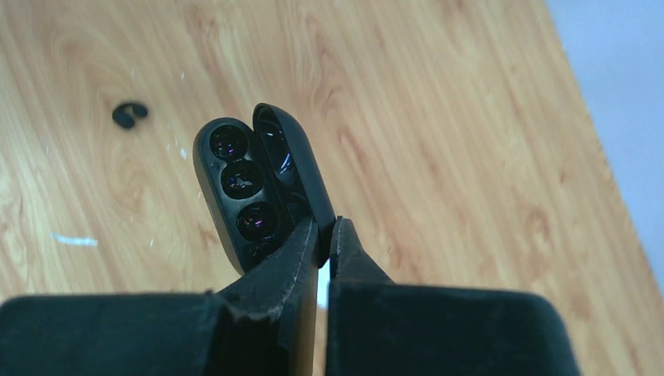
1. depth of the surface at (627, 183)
About 48.5 centimetres.
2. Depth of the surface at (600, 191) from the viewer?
About 48.5 centimetres.
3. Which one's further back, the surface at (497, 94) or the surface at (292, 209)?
The surface at (497, 94).
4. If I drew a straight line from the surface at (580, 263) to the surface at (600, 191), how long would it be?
About 10.3 centimetres.
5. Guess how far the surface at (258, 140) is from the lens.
About 14.4 centimetres.
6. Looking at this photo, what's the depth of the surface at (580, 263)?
About 46.1 centimetres.
